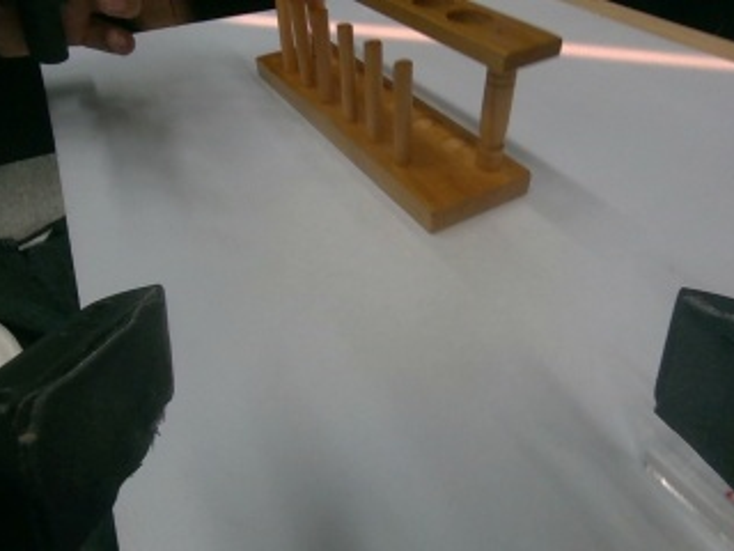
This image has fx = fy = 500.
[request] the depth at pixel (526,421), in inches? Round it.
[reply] 7 in
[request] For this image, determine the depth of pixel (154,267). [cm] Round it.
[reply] 25 cm
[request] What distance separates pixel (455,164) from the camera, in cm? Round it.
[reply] 28 cm
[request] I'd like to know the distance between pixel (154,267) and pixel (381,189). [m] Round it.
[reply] 0.13 m
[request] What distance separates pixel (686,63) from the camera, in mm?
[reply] 405 mm
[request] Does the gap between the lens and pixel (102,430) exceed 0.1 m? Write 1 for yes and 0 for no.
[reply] 0
